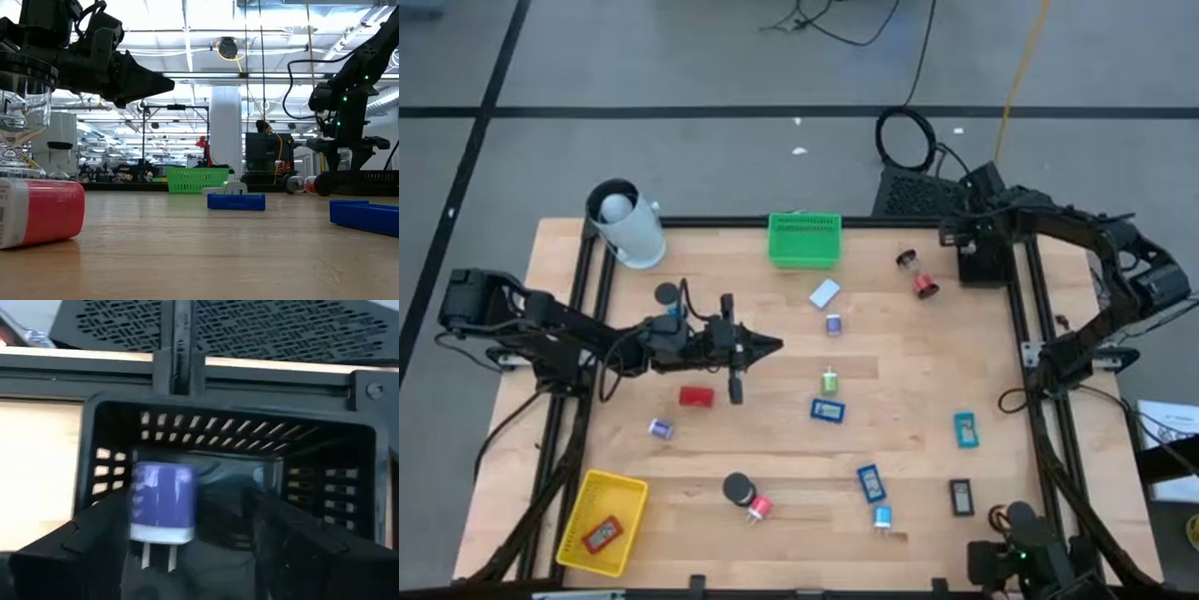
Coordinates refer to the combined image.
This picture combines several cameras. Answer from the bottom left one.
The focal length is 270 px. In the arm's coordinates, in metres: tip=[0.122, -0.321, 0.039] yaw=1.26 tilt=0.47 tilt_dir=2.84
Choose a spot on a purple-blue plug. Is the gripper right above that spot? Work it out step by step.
Purple-blue plug: pixel (161, 506)
Where the gripper would land: (184, 495)
Gap right in the image ~ -0.011 m
Gap up in the image ~ -0.005 m
Image right, in the arm's axes = (cos(yaw), sin(yaw)) = (cos(1.26), sin(1.26)) = (0.306, 0.952)
Image up, in the arm's axes = (-sin(yaw), cos(yaw)) = (-0.952, 0.306)
Move = gap right * image right + gap up * image up = -0.011 * (0.306, 0.952) + (-0.005) * (-0.952, 0.306) = (0.001, -0.012) m
New position = tip + move = (0.122, -0.321) + (0.001, -0.012) = (0.123, -0.333) m
Distance to move = sqrt(0.001**2 + (-0.012)**2) = 0.012 m
Lined up (within 0.02 m)? 0.012 < 0.02, so yes
